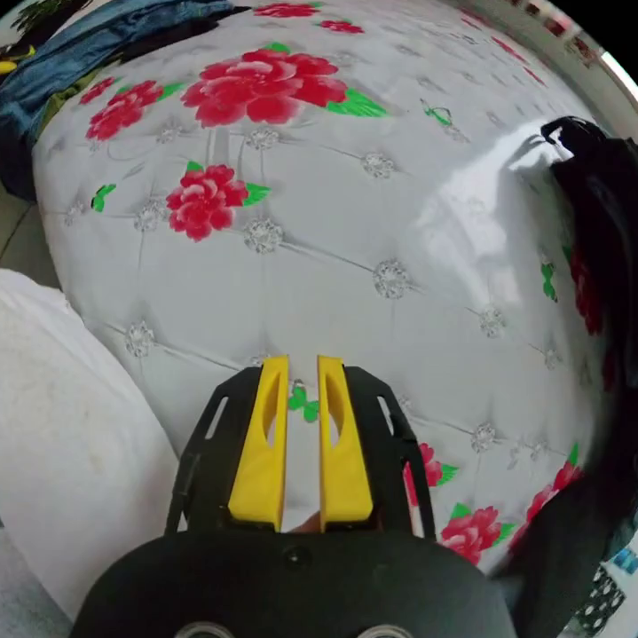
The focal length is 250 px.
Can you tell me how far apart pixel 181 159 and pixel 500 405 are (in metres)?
0.412

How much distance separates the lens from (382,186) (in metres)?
0.220

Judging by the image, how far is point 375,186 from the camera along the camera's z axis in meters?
0.220

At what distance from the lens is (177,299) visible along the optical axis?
19.1 centimetres

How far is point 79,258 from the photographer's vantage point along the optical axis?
0.597 ft

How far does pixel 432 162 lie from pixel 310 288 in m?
0.196

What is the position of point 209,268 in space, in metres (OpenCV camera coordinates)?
(-0.090, -0.045, 0.197)

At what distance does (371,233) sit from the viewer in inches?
8.45

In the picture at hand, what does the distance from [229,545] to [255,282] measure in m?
0.185

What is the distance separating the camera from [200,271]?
0.196 m

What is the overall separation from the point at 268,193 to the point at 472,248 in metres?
0.199

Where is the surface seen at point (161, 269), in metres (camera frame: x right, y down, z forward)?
(-0.135, -0.049, 0.192)

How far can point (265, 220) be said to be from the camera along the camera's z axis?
20.7 cm

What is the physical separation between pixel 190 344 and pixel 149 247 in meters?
0.101

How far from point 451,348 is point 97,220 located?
0.375m

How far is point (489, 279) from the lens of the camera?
0.224m

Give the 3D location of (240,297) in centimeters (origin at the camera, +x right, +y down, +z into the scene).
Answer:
(-6.4, -1.9, 19.7)

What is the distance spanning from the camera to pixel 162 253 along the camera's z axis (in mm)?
194
